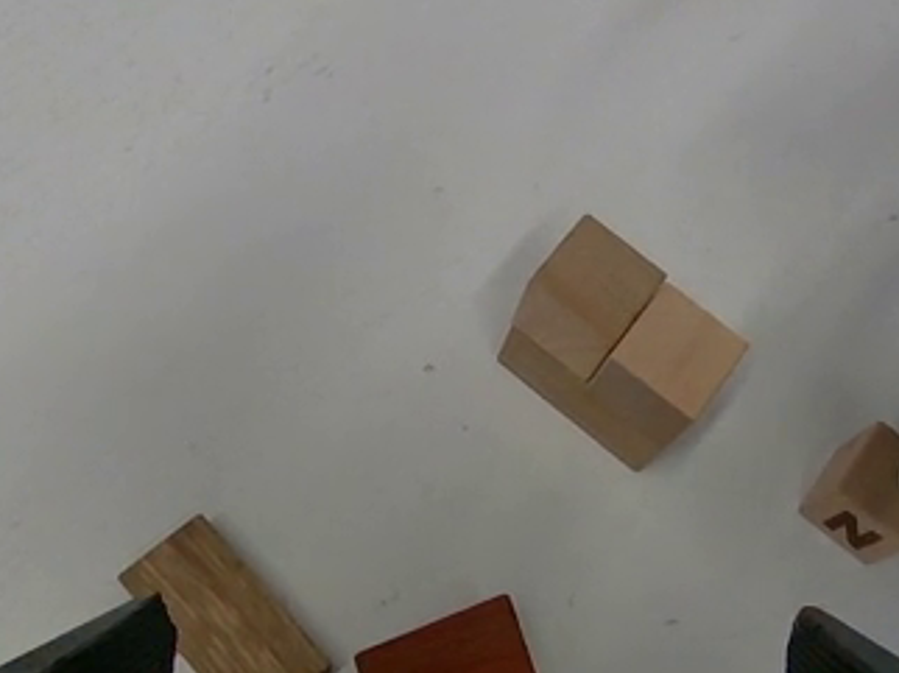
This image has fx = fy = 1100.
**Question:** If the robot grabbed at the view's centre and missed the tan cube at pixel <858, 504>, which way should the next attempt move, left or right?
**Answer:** Right.

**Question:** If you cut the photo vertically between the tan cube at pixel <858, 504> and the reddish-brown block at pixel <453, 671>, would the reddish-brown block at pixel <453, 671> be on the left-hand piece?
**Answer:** Yes.

